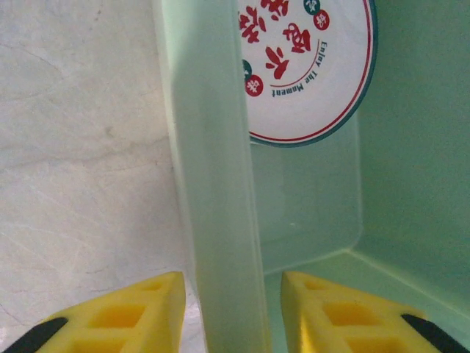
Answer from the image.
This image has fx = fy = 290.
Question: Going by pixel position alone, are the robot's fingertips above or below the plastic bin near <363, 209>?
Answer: The robot's fingertips appear below the plastic bin near <363, 209> in the photo.

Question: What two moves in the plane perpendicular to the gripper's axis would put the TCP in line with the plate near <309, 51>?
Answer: Go 65 millimetres right and 62 millimetres up.

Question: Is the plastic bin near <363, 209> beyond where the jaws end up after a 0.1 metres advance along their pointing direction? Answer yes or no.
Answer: yes

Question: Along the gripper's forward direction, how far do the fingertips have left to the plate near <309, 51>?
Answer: 190 millimetres forward.

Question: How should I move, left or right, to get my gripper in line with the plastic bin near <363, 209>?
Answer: Looks like right.

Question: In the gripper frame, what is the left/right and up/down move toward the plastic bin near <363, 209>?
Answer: Shift 145 millimetres right and 97 millimetres down.

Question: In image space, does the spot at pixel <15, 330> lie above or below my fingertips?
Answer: The spot at pixel <15, 330> appears below the fingertips in the photo.

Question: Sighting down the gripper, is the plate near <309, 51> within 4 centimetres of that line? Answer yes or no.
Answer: no

